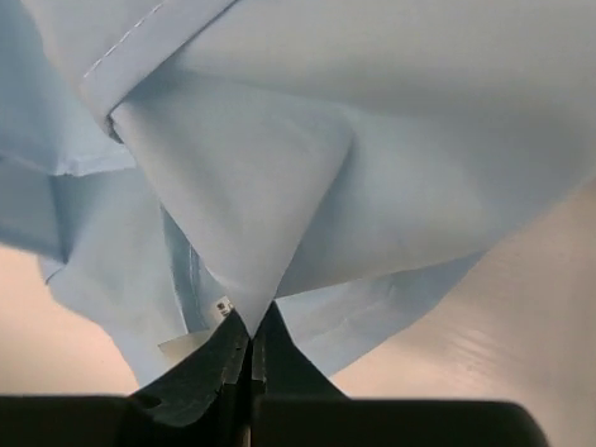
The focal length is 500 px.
What depth would a depth sensor at the camera report for the spot at pixel x=537, y=374?
A: 299 millimeters
B: 538 millimeters
A
Estimate the camera's range to the spot at pixel x=530, y=302.
A: 501 millimeters
B: 868 millimeters
C: 289 millimeters
D: 1506 millimeters
C
I need to know which is nearer the camera, the spot at pixel x=125, y=327 or the spot at pixel x=192, y=365.
A: the spot at pixel x=125, y=327
B: the spot at pixel x=192, y=365
B
